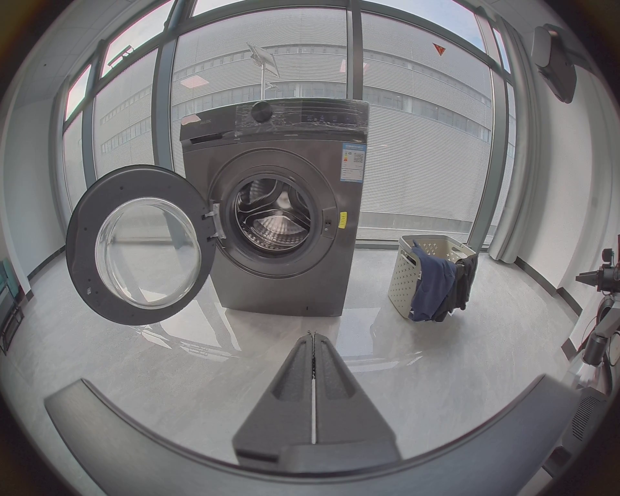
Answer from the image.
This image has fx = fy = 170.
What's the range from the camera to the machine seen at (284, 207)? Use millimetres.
797 mm.
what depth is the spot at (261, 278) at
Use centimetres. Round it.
65 cm.
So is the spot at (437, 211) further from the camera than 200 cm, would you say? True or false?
False.
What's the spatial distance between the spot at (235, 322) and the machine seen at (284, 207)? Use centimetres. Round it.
60 cm.
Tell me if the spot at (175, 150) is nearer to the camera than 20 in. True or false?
False.
